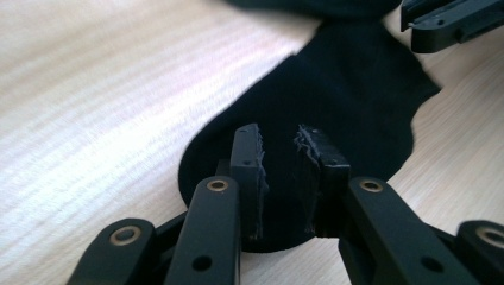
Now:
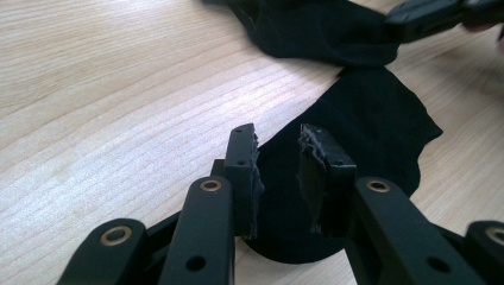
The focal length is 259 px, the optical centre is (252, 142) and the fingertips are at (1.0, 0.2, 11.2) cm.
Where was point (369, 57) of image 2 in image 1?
[355, 8]
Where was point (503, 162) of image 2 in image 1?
[503, 120]
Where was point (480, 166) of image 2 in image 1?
[481, 126]
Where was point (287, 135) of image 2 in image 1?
[266, 100]
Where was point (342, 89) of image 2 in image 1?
[323, 46]
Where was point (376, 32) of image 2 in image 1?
out of view
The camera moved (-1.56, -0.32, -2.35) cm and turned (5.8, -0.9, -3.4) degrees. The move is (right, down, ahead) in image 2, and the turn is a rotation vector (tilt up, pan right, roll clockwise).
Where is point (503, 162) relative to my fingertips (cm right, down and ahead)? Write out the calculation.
Same point in image 1: (503, 120)
Lens distortion: small
Corrected for the turn = (503, 120) rotated by (-5.8, 0.9, 3.4) degrees = (511, 161)
Shift in x = 511 - 503 = 8 px, too small to triangulate
Depth by eye ≈ 20.7 cm
Right of the camera ≈ 20.3 cm
Down from the camera ≈ 1.6 cm
Offset = (right, down, depth) - fingertips = (20.3, 1.6, 20.7) - (1.0, 0.2, 11.2) = (19.3, 1.4, 9.5) cm
Is that point where the fingertips would close? no
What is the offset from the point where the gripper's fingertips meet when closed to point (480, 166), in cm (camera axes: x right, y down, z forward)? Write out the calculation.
Same point in image 1: (481, 126)
Lens distortion: small
Corrected for the turn = (481, 126) rotated by (-5.8, 0.9, 3.4) degrees = (488, 166)
Shift in x = 488 - 480 = 8 px, too small to triangulate
Depth by eye ≈ 19.8 cm
Right of the camera ≈ 17.7 cm
Down from the camera ≈ 1.9 cm
Offset = (right, down, depth) - fingertips = (17.7, 1.9, 19.8) - (1.0, 0.2, 11.2) = (16.7, 1.7, 8.6) cm
Is that point where the fingertips would close? no
